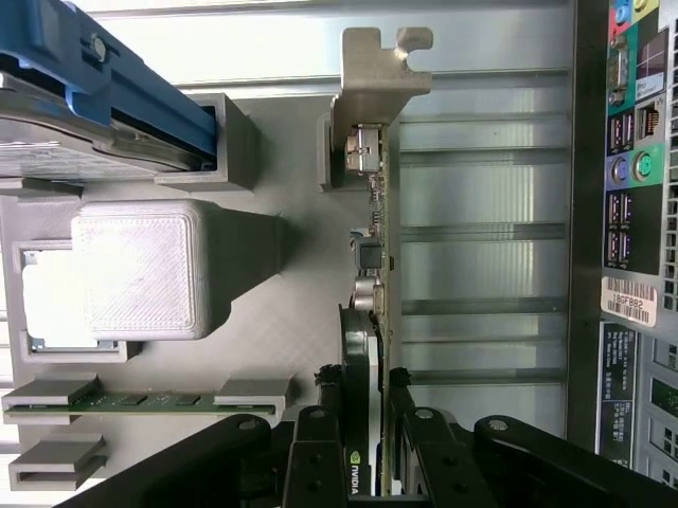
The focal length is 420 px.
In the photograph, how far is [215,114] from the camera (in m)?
0.18

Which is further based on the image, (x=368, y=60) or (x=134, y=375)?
(x=134, y=375)

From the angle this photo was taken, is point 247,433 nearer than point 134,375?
Yes

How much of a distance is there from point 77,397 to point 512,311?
0.23 meters

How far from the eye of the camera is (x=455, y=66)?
0.700 ft

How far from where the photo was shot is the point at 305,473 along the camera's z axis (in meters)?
0.08

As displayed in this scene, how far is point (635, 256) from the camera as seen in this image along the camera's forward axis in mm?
180

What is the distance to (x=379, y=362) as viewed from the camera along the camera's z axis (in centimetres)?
13.4

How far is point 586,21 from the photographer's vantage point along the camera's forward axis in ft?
0.63

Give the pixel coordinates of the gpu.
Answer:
[378,221]

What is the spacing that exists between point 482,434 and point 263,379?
14.9cm

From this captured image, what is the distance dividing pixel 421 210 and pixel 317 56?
0.318ft

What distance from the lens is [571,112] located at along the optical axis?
0.656 feet

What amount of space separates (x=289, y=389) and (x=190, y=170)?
0.396 ft

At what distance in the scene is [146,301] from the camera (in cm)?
8.2

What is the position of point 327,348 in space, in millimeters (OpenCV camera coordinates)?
(-5, 48, 225)

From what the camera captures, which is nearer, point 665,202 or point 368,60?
point 368,60

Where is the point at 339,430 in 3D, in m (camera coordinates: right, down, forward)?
(0.000, 0.042, 0.103)
